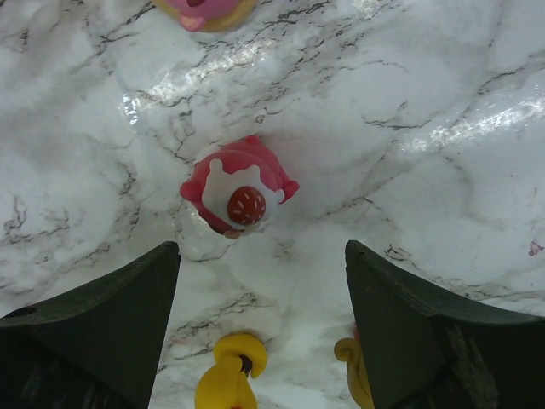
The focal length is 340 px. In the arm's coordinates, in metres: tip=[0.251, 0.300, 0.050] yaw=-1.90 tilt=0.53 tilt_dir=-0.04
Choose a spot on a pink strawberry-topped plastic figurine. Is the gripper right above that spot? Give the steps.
Pink strawberry-topped plastic figurine: at (237, 187)
Going straight down, the gripper lands at: (274, 218)
Error right in the picture ≈ -0.003 m
Error up in the picture ≈ 0.036 m
Picture right, in the arm's axes = (cos(yaw), sin(yaw)) = (cos(-1.90), sin(-1.90)) = (-0.323, -0.946)
Picture up, in the arm's axes = (-sin(yaw), cos(yaw)) = (0.946, -0.323)
Move = error right × picture right + error up × picture up = -0.003 × (-0.323, -0.946) + 0.036 × (0.946, -0.323) = (0.035, -0.009) m
Target = tip + move = (0.251, 0.300) + (0.035, -0.009) = (0.286, 0.291) m
Length of the move = √(0.035² + (-0.009)²) = 0.036 m
Lined up (within 0.02 m)? 0.036 ≥ 0.02, so no
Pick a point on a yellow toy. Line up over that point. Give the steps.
Yellow toy: at (224, 388)
Going straight down, the gripper lands at: (274, 218)
Error right in the picture ≈ -0.022 m
Error up in the picture ≈ -0.085 m
Picture right, in the arm's axes = (cos(yaw), sin(yaw)) = (cos(-1.90), sin(-1.90)) = (-0.323, -0.946)
Picture up, in the arm's axes = (-sin(yaw), cos(yaw)) = (0.946, -0.323)
Move = error right × picture right + error up × picture up = -0.022 × (-0.323, -0.946) + (-0.085) × (0.946, -0.323) = (-0.073, 0.048) m
Target = tip + move = (0.251, 0.300) + (-0.073, 0.048) = (0.178, 0.348) m
Length of the move = √((-0.073)² + 0.048²) = 0.087 m
Lined up already (within 0.02 m)? 0.087 ≥ 0.02, so no
